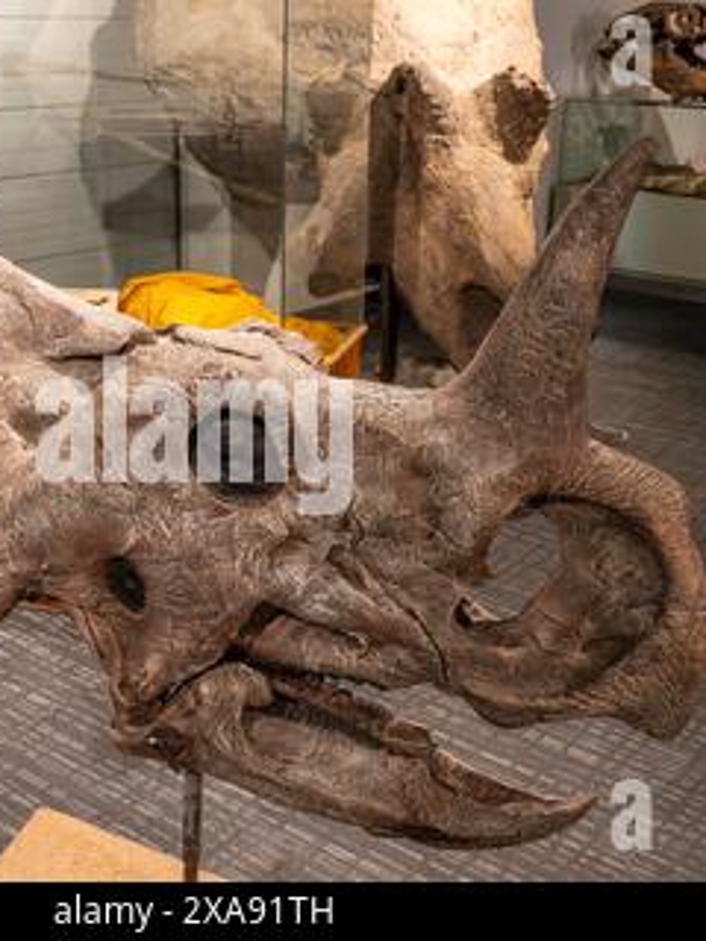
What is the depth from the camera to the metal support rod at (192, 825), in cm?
215.3
